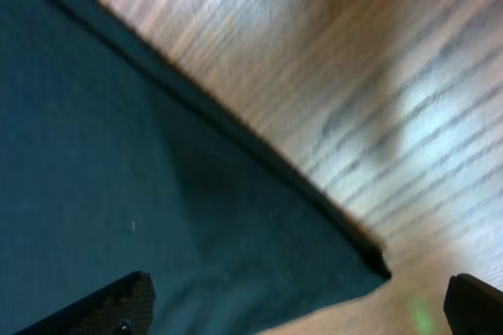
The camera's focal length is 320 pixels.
TCP lateral offset to the dark fabric at <141, 187> (cm): left by 6.6
the dark fabric at <141, 187> ahead of fingertips along the approach axis (cm): 4.4
